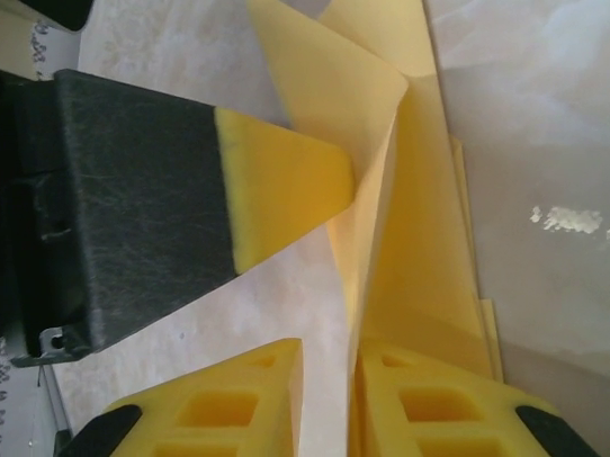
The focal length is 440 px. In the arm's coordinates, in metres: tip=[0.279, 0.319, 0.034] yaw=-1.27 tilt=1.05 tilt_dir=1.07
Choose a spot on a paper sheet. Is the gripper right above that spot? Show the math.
Paper sheet: at (418, 232)
Going straight down, the gripper lands at: (406, 348)
Offset right in the image ≈ 0.005 m
Offset up in the image ≈ 0.028 m
Image right, in the arm's axes = (cos(yaw), sin(yaw)) = (cos(-1.27), sin(-1.27)) = (0.296, -0.955)
Image up, in the arm's axes = (-sin(yaw), cos(yaw)) = (0.955, 0.296)
Move = offset right × image right + offset up × image up = 0.005 × (0.296, -0.955) + 0.028 × (0.955, 0.296) = (0.028, 0.004) m
Target = tip + move = (0.279, 0.319) + (0.028, 0.004) = (0.307, 0.323) m
Length of the move = √(0.028² + 0.004²) = 0.028 m
Lined up (within 0.02 m)? 0.028 ≥ 0.02, so no
